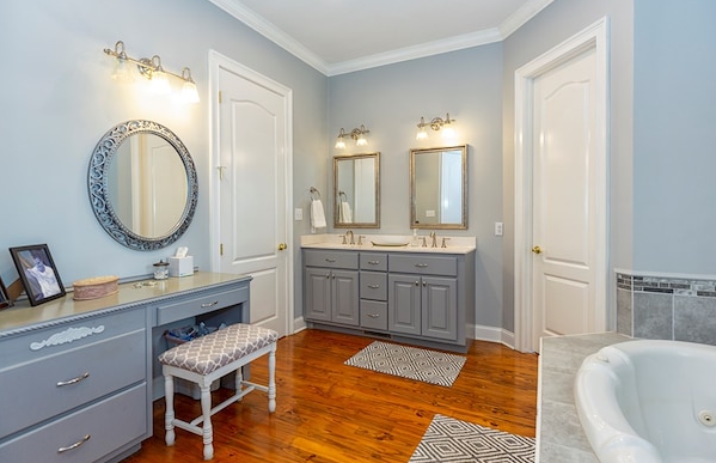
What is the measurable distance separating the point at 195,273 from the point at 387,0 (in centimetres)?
244

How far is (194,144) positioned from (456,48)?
2.48 m

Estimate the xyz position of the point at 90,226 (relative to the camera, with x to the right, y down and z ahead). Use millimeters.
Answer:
(-1432, -26, 1918)

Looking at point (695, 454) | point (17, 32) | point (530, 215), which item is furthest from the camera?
point (530, 215)

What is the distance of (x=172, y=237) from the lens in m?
2.31

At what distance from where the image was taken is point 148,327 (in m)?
1.71

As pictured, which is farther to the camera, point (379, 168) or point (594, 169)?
point (379, 168)

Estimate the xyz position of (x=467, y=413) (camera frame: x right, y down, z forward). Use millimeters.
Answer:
(638, 1051, 2045)

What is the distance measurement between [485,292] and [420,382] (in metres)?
1.21

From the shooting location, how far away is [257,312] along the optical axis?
304 cm

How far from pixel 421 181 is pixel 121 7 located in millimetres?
2586

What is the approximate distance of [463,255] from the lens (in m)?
2.88

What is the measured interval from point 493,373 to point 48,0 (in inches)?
134

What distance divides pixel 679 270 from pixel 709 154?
0.58 m

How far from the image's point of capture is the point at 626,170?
1943 millimetres

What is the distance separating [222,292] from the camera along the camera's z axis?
2130 mm

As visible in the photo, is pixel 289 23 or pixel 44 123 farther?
pixel 289 23

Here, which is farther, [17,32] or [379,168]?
[379,168]

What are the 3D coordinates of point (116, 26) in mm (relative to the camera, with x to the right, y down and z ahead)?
(-1352, -1147, 2006)

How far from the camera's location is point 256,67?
9.83 ft

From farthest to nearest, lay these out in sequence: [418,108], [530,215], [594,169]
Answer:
[418,108]
[530,215]
[594,169]

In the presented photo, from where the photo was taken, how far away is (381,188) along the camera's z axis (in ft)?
12.2

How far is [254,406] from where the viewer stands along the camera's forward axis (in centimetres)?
214
